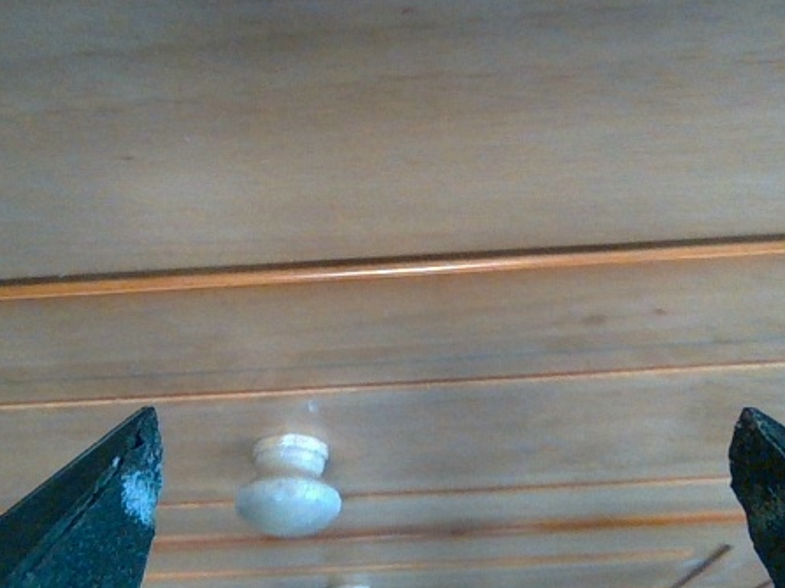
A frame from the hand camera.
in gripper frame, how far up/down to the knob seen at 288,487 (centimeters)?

5.4 centimeters down

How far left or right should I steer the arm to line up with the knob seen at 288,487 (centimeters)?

2.8 centimeters to the left

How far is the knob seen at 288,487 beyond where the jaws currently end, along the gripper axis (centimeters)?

3.8 centimeters

